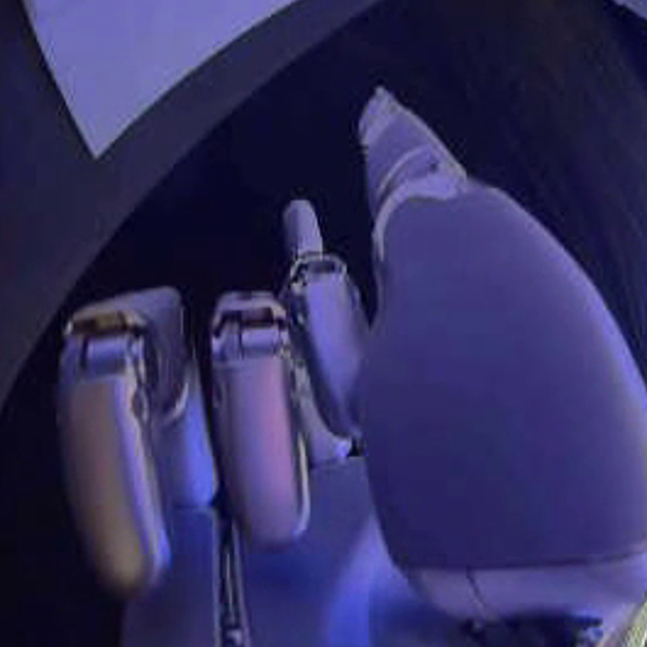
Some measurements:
Input: distance camera the point at x=106, y=174
(Unit: cm)
Output: About 22.4 cm.
Input: Measure how much further back the point at x=628, y=140 is relative to the point at x=167, y=194. (Unit: cm)
Output: Looks like 81.3 cm.
Input: What's the depth of the point at x=289, y=6 in this frame, in cm?
Output: 25.3 cm, roughly.
